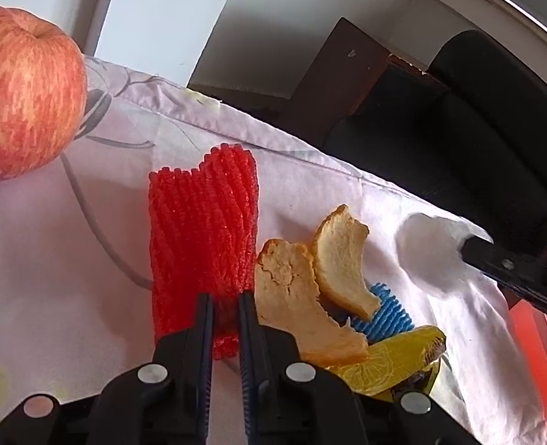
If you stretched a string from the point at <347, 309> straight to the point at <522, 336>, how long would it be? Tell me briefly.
Straight-line distance, the point at <347, 309> to the point at <522, 336>: 23.9 centimetres.
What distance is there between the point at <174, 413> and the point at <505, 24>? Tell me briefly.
The point at <174, 413> and the point at <505, 24> sit about 160.7 centimetres from each other.
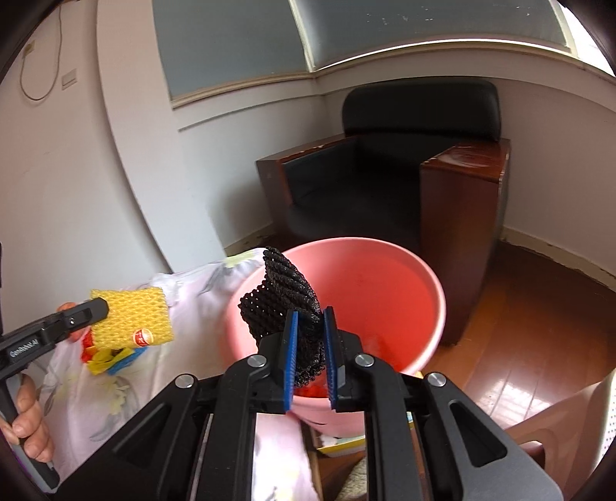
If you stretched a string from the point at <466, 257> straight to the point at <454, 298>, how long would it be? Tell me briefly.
Straight-line distance, the point at <466, 257> to the point at <454, 298>: 13.7 centimetres.
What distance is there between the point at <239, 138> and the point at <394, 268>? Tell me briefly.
The point at <239, 138> and the point at <394, 268> sit about 122.9 centimetres from each other.
